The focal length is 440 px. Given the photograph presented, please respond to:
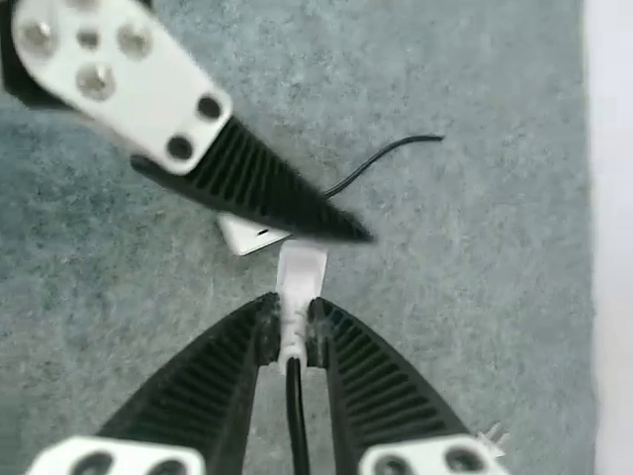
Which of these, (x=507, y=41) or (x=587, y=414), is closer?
(x=507, y=41)

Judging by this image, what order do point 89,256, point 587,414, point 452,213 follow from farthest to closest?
1. point 587,414
2. point 452,213
3. point 89,256

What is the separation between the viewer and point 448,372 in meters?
0.38

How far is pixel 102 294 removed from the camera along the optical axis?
26.6 centimetres

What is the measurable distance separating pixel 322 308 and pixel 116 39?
8.2 centimetres

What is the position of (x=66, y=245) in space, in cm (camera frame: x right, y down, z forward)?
(-14.9, 0.5, 25.7)

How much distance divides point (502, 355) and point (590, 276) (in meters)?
0.13

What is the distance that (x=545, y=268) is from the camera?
0.41 metres

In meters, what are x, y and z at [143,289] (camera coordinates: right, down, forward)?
(-0.113, 0.032, 0.275)

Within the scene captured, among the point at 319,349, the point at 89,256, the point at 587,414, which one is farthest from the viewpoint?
the point at 587,414

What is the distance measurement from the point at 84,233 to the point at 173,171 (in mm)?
200

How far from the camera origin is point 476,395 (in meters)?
0.39

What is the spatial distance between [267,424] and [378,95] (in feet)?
0.82

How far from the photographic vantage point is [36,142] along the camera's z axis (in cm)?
24.7

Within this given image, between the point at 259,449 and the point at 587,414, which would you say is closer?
the point at 259,449

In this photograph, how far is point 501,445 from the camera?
0.41 meters

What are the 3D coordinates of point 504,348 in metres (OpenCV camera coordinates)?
(0.159, 0.099, 0.399)

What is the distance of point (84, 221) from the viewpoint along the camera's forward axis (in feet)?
0.85

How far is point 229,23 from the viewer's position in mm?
284

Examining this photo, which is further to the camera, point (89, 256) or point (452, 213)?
point (452, 213)

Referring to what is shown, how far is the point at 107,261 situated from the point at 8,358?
74mm

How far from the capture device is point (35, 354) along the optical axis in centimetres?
25.5

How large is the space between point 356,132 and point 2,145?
0.708ft
